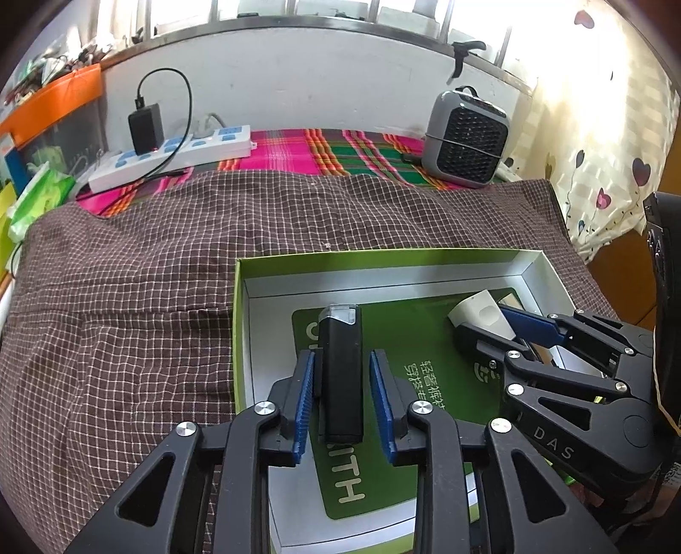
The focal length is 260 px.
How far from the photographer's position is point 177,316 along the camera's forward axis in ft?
0.46

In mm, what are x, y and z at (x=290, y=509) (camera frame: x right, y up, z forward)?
(-22, -101, 88)

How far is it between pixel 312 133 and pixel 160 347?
0.38 meters

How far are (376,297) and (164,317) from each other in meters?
0.14

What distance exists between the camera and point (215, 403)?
115 millimetres

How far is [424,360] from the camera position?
145mm

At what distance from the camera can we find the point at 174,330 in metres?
0.14

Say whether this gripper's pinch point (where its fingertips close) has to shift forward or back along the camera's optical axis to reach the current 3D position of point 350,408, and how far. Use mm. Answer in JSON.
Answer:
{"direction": "back", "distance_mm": 32}

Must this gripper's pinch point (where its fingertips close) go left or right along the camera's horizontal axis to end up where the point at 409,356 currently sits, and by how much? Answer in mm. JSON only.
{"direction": "right", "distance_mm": 41}

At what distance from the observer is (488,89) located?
0.35 meters

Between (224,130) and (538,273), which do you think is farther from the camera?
(224,130)

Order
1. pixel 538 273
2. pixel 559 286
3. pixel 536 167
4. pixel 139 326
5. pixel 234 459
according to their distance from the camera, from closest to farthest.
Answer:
pixel 234 459
pixel 139 326
pixel 559 286
pixel 538 273
pixel 536 167

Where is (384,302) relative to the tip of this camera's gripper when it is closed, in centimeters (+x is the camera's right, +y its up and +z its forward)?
(2.9, 2.7, 3.4)

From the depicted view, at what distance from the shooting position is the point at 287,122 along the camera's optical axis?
1.315 feet

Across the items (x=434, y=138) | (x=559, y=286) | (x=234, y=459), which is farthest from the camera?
(x=434, y=138)

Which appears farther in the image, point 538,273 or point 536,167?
point 536,167

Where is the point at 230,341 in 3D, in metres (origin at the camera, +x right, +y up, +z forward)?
(-0.063, -0.030, 0.141)

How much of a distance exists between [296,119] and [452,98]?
282 millimetres

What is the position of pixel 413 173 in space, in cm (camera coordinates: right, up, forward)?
(10.3, 16.0, 32.7)

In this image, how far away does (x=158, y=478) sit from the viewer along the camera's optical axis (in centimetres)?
4.4

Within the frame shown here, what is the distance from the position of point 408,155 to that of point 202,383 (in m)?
0.39

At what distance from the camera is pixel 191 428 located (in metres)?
0.06

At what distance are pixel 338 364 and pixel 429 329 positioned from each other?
0.250ft

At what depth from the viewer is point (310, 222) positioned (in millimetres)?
205

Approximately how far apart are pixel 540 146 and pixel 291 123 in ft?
1.76

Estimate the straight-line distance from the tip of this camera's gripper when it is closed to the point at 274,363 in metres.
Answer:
0.03

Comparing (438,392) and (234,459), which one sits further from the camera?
(438,392)
